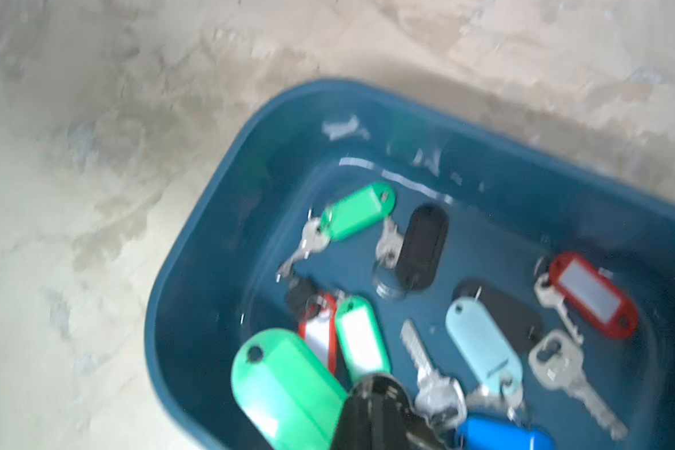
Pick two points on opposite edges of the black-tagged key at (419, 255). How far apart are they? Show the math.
Actual size ≈ 5.0 cm
Opposite edges: (409, 290), (434, 204)
Apparent size = √((434 − 409)² + (290 − 204)²) = 90 px
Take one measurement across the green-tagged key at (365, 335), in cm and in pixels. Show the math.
Actual size ≈ 2.4 cm
Opposite edges: (339, 343), (380, 331)
Apparent size = √((380 − 339)² + (343 − 331)²) = 43 px
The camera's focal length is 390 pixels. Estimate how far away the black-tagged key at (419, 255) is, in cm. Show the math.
Depth = focal length × actual size ÷ apparent size = 390 × 5.0 ÷ 90 = 21.7 cm
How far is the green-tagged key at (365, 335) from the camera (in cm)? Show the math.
Depth = focal length × actual size ÷ apparent size = 390 × 2.4 ÷ 43 = 21.8 cm
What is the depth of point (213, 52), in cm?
30.3
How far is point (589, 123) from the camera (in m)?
0.237
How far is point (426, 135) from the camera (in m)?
0.197
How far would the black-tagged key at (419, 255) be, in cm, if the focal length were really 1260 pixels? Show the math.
Depth = focal length × actual size ÷ apparent size = 1260 × 5.0 ÷ 90 = 70.0 cm
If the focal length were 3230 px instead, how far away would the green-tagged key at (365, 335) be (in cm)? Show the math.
Depth = focal length × actual size ÷ apparent size = 3230 × 2.4 ÷ 43 = 180.3 cm
